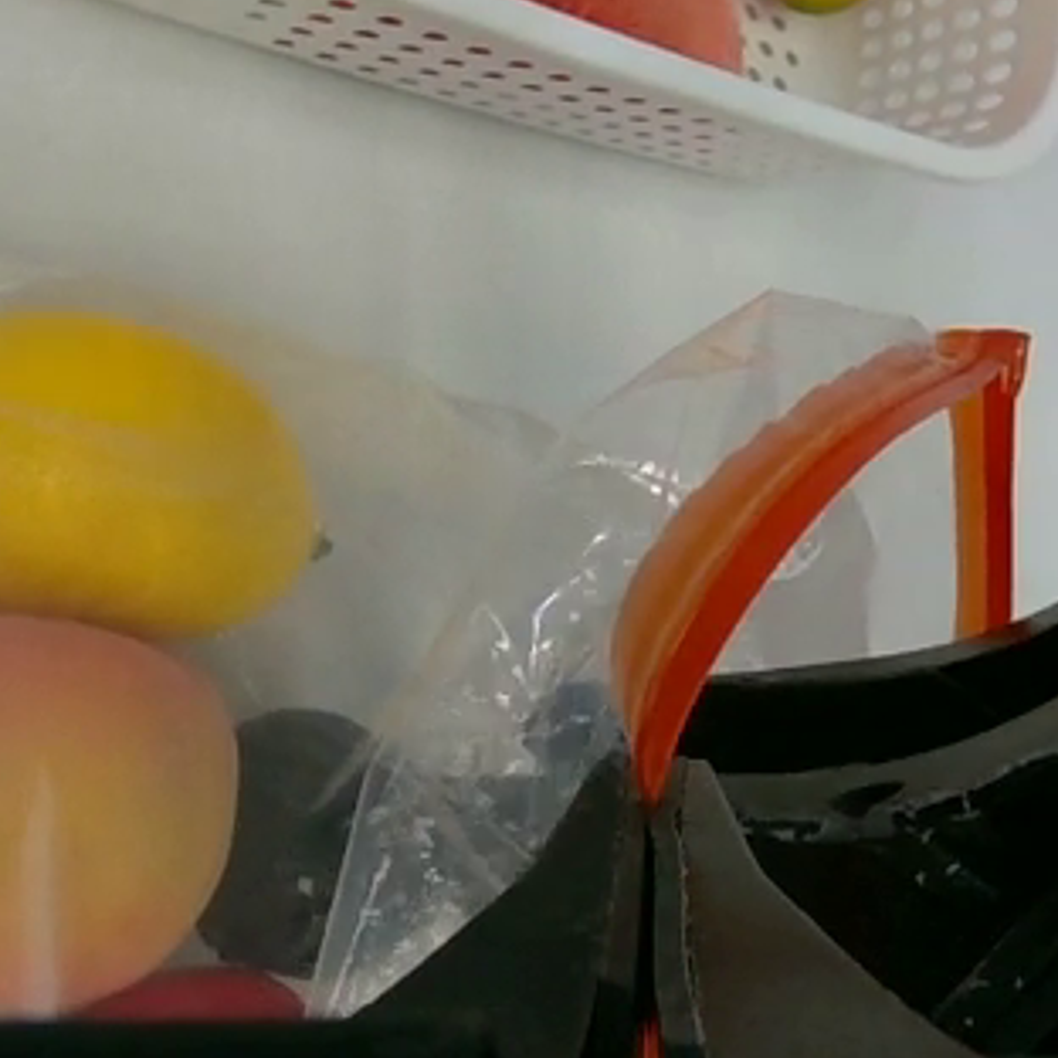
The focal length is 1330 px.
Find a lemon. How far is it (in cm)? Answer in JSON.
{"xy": [55, 462], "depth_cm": 24.3}
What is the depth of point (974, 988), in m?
0.163
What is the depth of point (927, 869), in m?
0.166
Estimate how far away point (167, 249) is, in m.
0.311
